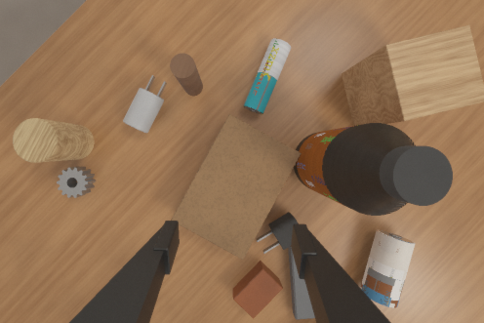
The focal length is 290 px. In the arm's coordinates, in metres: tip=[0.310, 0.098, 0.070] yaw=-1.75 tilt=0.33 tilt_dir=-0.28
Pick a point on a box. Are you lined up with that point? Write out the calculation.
Box: at (236, 186)
Going straight down, the gripper lands at: (231, 197)
Offset right in the image ≈ 0.004 m
Offset up in the image ≈ 0.010 m
Image right, in the arm's axes = (cos(yaw), sin(yaw)) = (cos(-1.75), sin(-1.75)) = (-0.178, -0.984)
Image up, in the arm's axes = (-sin(yaw), cos(yaw)) = (0.984, -0.178)
Move = offset right × image right + offset up × image up = 0.004 × (-0.178, -0.984) + 0.010 × (0.984, -0.178) = (0.009, -0.006) m
Goal = tip + move = (0.310, 0.098) + (0.009, -0.006) = (0.319, 0.092) m
Length of the move = √(0.009² + (-0.006)²) = 0.011 m
Lined up (within 0.02 m)? 0.011 < 0.02, so yes
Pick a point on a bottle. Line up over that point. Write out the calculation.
Bottle: at (373, 169)
Going straight down, the gripper lands at: (231, 197)
Offset right in the image ≈ 0.077 m
Offset up in the image ≈ 0.034 m
Image right, in the arm's axes = (cos(yaw), sin(yaw)) = (cos(-1.75), sin(-1.75)) = (-0.178, -0.984)
Image up, in the arm's axes = (-sin(yaw), cos(yaw)) = (0.984, -0.178)
Move = offset right × image right + offset up × image up = 0.077 × (-0.178, -0.984) + 0.034 × (0.984, -0.178) = (0.020, -0.082) m
Goal = tip + move = (0.310, 0.098) + (0.020, -0.082) = (0.330, 0.016) m
Length of the move = √(0.020² + (-0.082)²) = 0.084 m
Lined up already (within 0.02 m)? 0.084 ≥ 0.02, so no
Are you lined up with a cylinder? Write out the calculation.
Cylinder: at (186, 73)
Going straight down, the gripper lands at: (231, 197)
Offset right in the image ≈ -0.037 m
Offset up in the image ≈ 0.100 m
Image right, in the arm's axes = (cos(yaw), sin(yaw)) = (cos(-1.75), sin(-1.75)) = (-0.178, -0.984)
Image up, in the arm's axes = (-sin(yaw), cos(yaw)) = (0.984, -0.178)
Move = offset right × image right + offset up × image up = -0.037 × (-0.178, -0.984) + 0.100 × (0.984, -0.178) = (0.105, 0.019) m
Goal = tip + move = (0.310, 0.098) + (0.105, 0.019) = (0.415, 0.117) m
Length of the move = √(0.105² + 0.019²) = 0.107 m
Lined up (within 0.02 m)? 0.107 ≥ 0.02, so no
